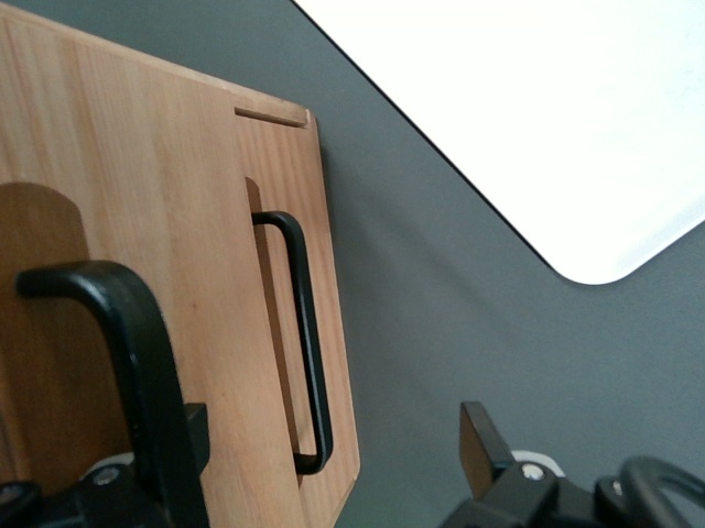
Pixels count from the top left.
- Which is further into the scene, point (525, 116) or point (195, 400)?
= point (525, 116)
- how far away is point (274, 374) from the camera in this shot
Measure in meters. Leave out the unit.
= 0.231
- depth of point (650, 182)
Measure in meters. Leave out the unit.
= 0.289
- From this vantage point, how far off is point (207, 218) in meters? Leave out the unit.
= 0.193
- How long would a straight line from point (203, 87) to point (650, 182) be in meters? Leave out the unit.
= 0.290
